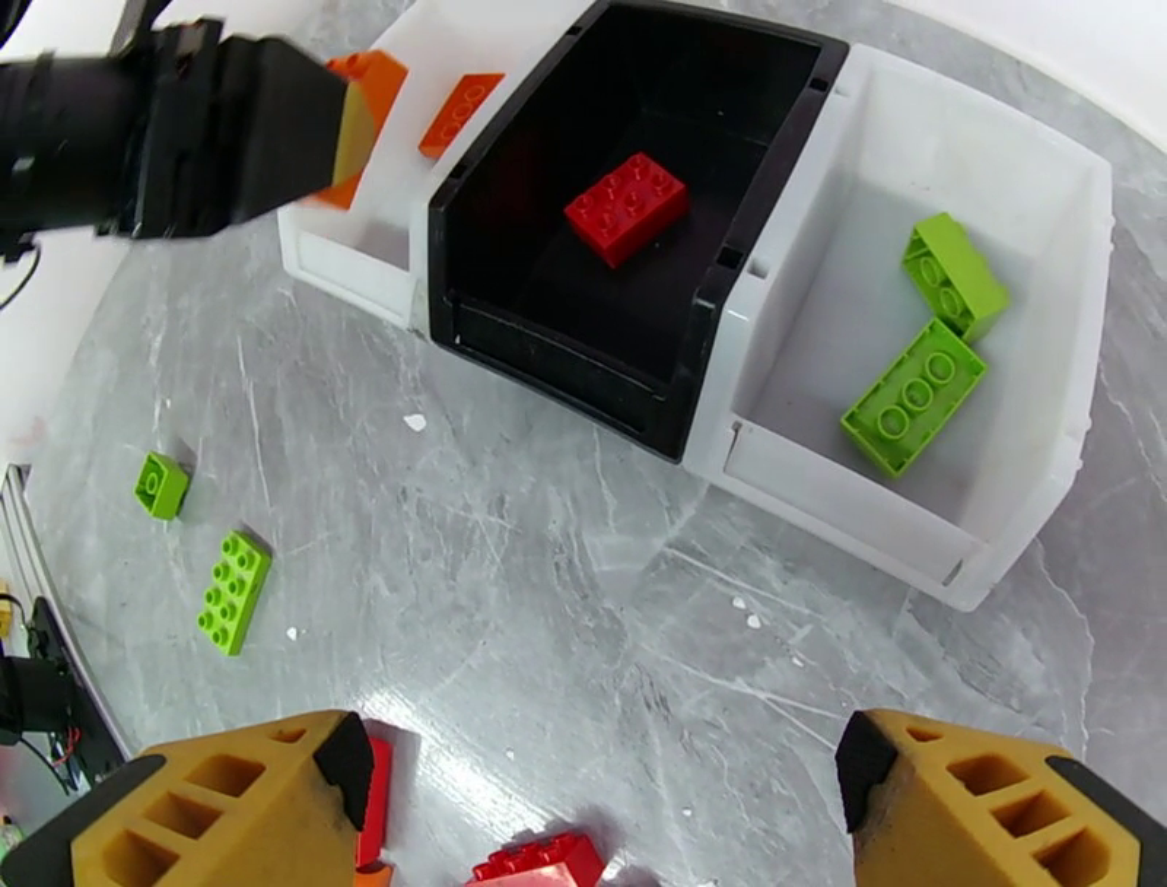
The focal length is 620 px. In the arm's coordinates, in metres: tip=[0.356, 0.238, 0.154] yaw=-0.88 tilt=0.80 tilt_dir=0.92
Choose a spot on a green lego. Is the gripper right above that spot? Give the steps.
Green lego: pixel (929, 380)
Spot straight below the gripper: (692, 676)
Gap right in the image ≈ 0.102 m
Gap up in the image ≈ 0.106 m
Image right, in the arm's axes = (cos(yaw), sin(yaw)) = (cos(-0.88), sin(-0.88)) = (0.637, -0.771)
Image up, in the arm's axes = (-sin(yaw), cos(yaw)) = (0.771, 0.637)
Move = gap right × image right + gap up × image up = 0.102 × (0.637, -0.771) + 0.106 × (0.771, 0.637) = (0.147, -0.011) m
Goal = tip + move = (0.356, 0.238) + (0.147, -0.011) = (0.503, 0.227) m
Length of the move = √(0.147² + (-0.011)²) = 0.147 m
Lined up (within 0.02 m)? 0.147 ≥ 0.02, so no
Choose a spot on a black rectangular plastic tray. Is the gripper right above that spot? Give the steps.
Black rectangular plastic tray: pixel (706, 91)
Spot straight below the gripper: (692, 676)
Gap right in the image ≈ 0.028 m
Gap up in the image ≈ 0.258 m
Image right, in the arm's axes = (cos(yaw), sin(yaw)) = (cos(-0.88), sin(-0.88)) = (0.637, -0.771)
Image up, in the arm's axes = (-sin(yaw), cos(yaw)) = (0.771, 0.637)
Move = gap right × image right + gap up × image up = 0.028 × (0.637, -0.771) + 0.258 × (0.771, 0.637) = (0.217, 0.143) m
Goal = tip + move = (0.356, 0.238) + (0.217, 0.143) = (0.573, 0.381) m
Length of the move = √(0.217² + 0.143²) = 0.260 m
Lined up (within 0.02 m)? 0.260 ≥ 0.02, so no
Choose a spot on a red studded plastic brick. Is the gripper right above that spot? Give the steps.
Red studded plastic brick: pixel (622, 213)
Spot straight below the gripper: (692, 676)
Gap right in the image ≈ -0.018 m
Gap up in the image ≈ 0.193 m
Image right, in the arm's axes = (cos(yaw), sin(yaw)) = (cos(-0.88), sin(-0.88)) = (0.637, -0.771)
Image up, in the arm's axes = (-sin(yaw), cos(yaw)) = (0.771, 0.637)
Move = gap right × image right + gap up × image up = -0.018 × (0.637, -0.771) + 0.193 × (0.771, 0.637) = (0.137, 0.137) m
Goal = tip + move = (0.356, 0.238) + (0.137, 0.137) = (0.493, 0.375) m
Length of the move = √(0.137² + 0.137²) = 0.194 m
Lined up (within 0.02 m)? 0.194 ≥ 0.02, so no
